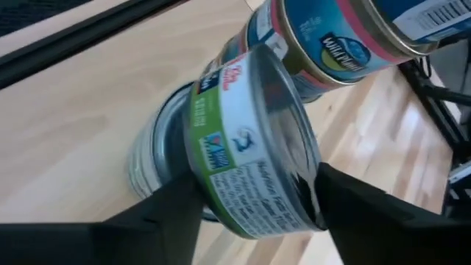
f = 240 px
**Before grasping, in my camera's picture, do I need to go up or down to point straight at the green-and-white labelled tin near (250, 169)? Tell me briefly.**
Up, in the camera frame.

